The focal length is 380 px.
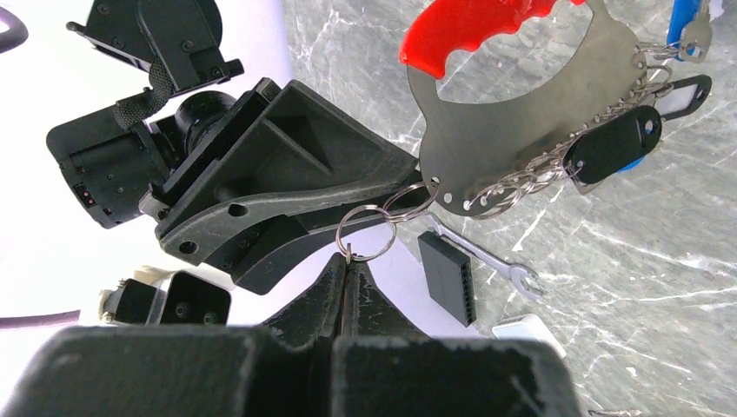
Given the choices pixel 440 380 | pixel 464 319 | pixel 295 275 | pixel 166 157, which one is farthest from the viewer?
pixel 295 275

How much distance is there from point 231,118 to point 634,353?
455mm

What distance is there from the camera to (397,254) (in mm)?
787

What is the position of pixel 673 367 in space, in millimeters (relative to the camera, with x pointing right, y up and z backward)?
(299, -152, -362)

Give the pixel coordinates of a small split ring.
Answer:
(367, 233)

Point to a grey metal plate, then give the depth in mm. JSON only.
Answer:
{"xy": [521, 130], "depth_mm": 156}

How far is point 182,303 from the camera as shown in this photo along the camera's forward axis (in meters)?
0.213

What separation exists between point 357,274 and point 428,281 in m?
0.620

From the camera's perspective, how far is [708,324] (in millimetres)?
311

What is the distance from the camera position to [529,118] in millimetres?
157

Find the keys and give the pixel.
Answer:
(612, 143)

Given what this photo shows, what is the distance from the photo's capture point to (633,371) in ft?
1.349

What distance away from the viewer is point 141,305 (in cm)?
19.9

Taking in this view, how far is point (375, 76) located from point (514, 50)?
25.6 centimetres

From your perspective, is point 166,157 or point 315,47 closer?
point 166,157

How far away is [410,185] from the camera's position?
15.4 cm

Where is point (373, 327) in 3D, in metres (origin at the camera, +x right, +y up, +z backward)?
(0.001, -0.024, -0.077)

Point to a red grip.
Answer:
[487, 29]

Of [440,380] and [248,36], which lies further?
[248,36]

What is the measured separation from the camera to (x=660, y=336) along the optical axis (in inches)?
14.06

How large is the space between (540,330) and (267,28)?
0.758 meters
